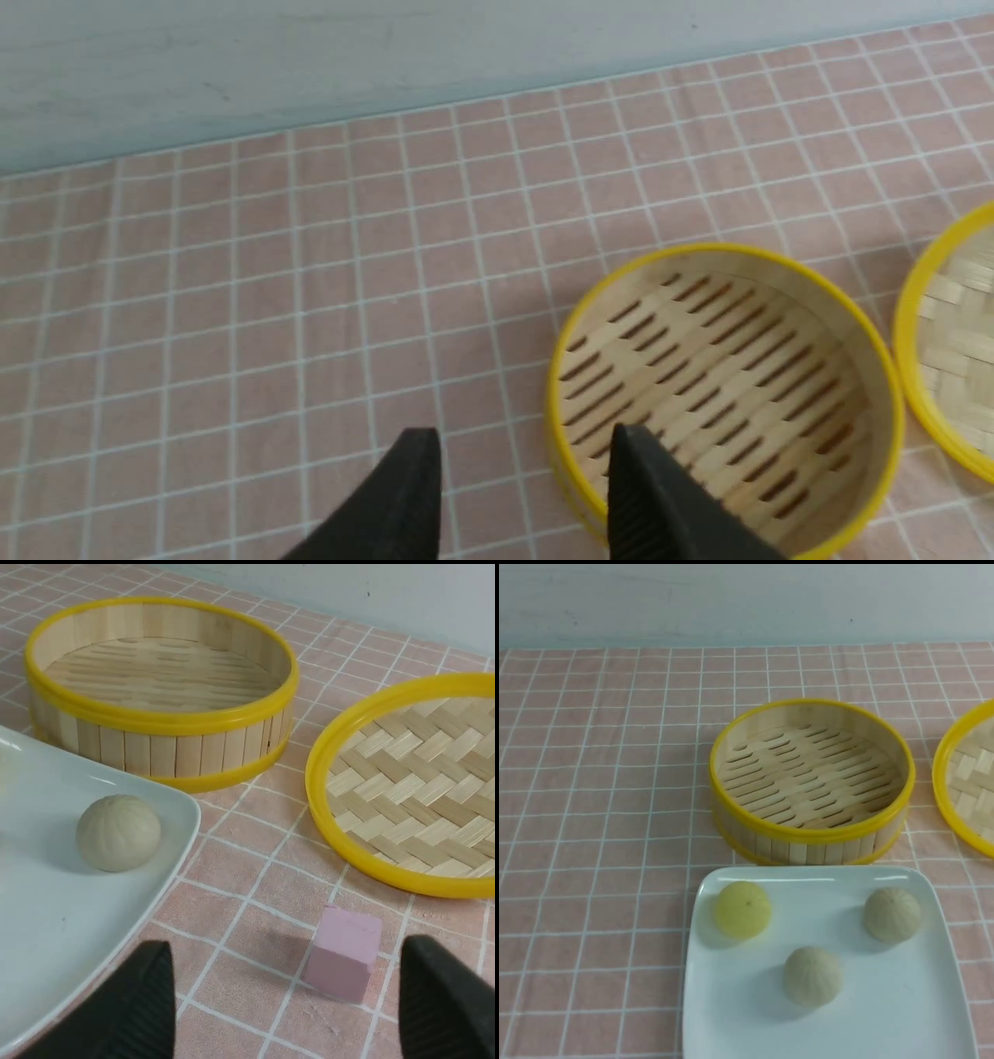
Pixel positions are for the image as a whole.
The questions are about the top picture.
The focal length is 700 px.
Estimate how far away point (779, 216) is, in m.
0.576
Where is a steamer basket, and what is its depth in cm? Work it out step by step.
Position in the image: (876, 357)
Edges: (548, 380), (902, 415)
Size in the image = √((902 − 548)² + (415 − 380)²) = 356 px
Real size ≈ 22.4 cm
Depth = focal length × real size / size in the image = 700 × 22.4 / 356 = 44.0 cm
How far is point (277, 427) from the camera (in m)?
0.502
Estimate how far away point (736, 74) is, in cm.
64.6
